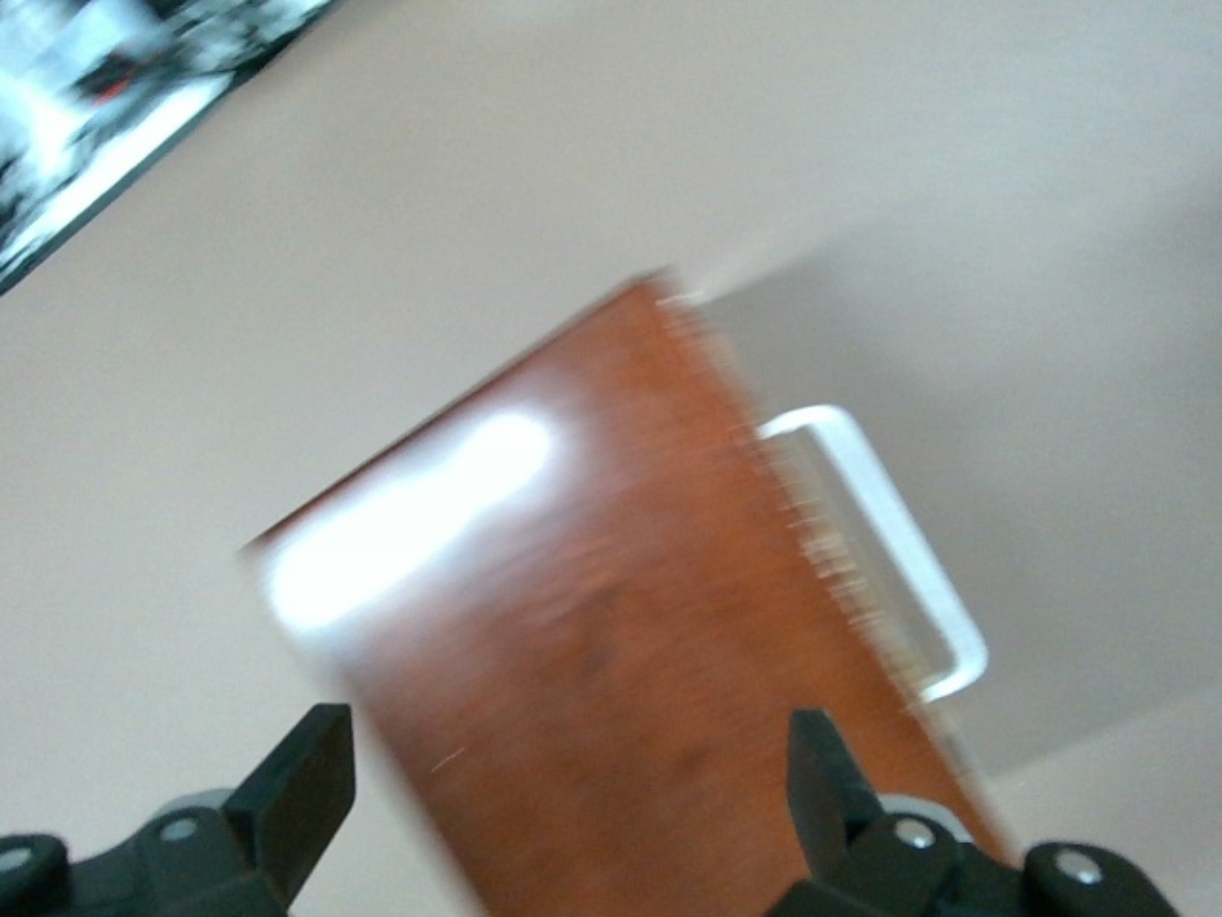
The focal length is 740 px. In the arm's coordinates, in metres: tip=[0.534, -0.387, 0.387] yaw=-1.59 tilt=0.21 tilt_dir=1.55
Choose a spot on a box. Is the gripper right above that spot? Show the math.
Box: at (575, 633)
Going straight down, the gripper lands at: (675, 567)
Error right in the image ≈ -0.049 m
Error up in the image ≈ -0.034 m
Image right, in the arm's axes = (cos(yaw), sin(yaw)) = (cos(-1.59), sin(-1.59)) = (-0.019, -1.000)
Image up, in the arm's axes = (-sin(yaw), cos(yaw)) = (1.000, -0.019)
Move = error right × image right + error up × image up = -0.049 × (-0.019, -1.000) + (-0.034) × (1.000, -0.019) = (-0.033, 0.050) m
Target = tip + move = (0.534, -0.387) + (-0.033, 0.050) = (0.501, -0.337) m
Length of the move = √((-0.033)² + 0.050²) = 0.060 m
Lined up (within 0.02 m)? 0.060 ≥ 0.02, so no
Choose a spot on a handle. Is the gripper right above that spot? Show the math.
Handle: at (898, 562)
Going straight down, the gripper lands at: (675, 567)
Error right in the image ≈ 0.132 m
Error up in the image ≈ -0.042 m
Image right, in the arm's axes = (cos(yaw), sin(yaw)) = (cos(-1.59), sin(-1.59)) = (-0.019, -1.000)
Image up, in the arm's axes = (-sin(yaw), cos(yaw)) = (1.000, -0.019)
Move = error right × image right + error up × image up = 0.132 × (-0.019, -1.000) + (-0.042) × (1.000, -0.019) = (-0.045, -0.131) m
Target = tip + move = (0.534, -0.387) + (-0.045, -0.131) = (0.489, -0.518) m
Length of the move = √((-0.045)² + (-0.131)²) = 0.139 m
Lined up (within 0.02 m)? 0.139 ≥ 0.02, so no
